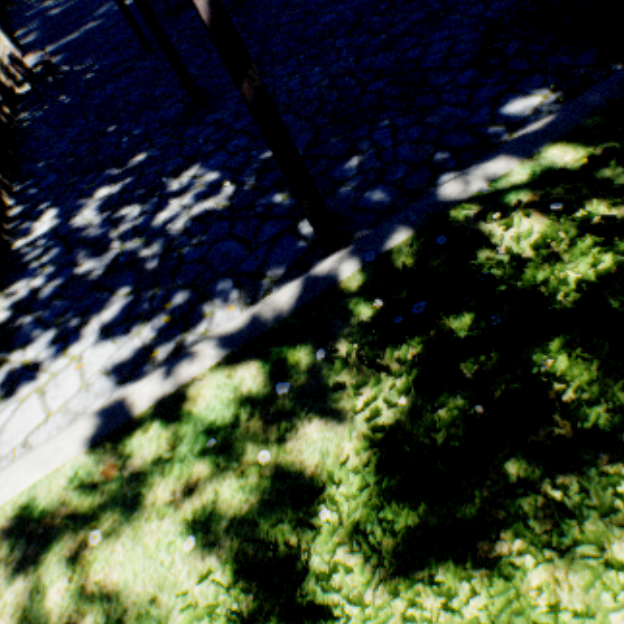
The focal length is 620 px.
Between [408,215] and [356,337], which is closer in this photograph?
[356,337]

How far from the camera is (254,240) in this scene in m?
5.66

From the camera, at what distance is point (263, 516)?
3.66 m

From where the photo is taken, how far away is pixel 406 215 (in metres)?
4.85

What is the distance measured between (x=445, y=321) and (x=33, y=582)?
2.95 m

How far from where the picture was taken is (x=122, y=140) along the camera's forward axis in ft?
29.9

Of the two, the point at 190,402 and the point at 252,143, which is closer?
the point at 190,402

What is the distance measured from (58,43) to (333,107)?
14665mm

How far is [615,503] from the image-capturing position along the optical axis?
2.92 meters

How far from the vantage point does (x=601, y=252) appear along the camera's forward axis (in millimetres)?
3768

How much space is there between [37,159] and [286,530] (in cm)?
881

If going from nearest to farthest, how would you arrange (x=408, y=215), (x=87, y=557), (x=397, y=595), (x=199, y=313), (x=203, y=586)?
(x=397, y=595) < (x=203, y=586) < (x=87, y=557) < (x=408, y=215) < (x=199, y=313)

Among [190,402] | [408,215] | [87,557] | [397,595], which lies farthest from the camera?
[408,215]

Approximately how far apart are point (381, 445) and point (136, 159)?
6.17 meters

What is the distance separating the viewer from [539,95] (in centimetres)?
536

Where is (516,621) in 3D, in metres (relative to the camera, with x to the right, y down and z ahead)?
(0.86, 1.25, 2.79)

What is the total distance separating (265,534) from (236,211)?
11.3 feet

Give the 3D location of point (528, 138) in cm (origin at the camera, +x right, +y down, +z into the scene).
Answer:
(178, -145, 489)

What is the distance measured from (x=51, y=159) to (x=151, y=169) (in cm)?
302

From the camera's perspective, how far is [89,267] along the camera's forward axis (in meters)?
6.61

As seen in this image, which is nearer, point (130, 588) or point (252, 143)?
point (130, 588)

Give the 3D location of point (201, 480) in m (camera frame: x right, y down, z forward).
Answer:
(-0.67, 0.99, 4.02)

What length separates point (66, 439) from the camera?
4.72 m
